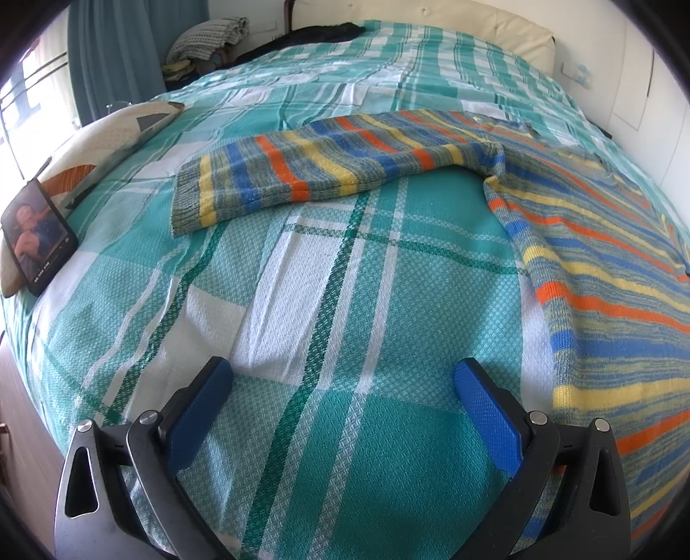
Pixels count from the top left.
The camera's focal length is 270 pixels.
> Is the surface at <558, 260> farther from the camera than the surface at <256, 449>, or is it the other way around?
surface at <558, 260>
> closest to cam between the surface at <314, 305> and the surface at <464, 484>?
surface at <464, 484>
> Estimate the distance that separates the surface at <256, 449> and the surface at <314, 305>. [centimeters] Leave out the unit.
6.1
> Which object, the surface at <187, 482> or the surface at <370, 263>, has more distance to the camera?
surface at <370, 263>
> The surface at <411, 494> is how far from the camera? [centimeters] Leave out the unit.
6.7
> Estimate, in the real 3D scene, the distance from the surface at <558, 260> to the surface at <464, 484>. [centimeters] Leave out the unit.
12.7
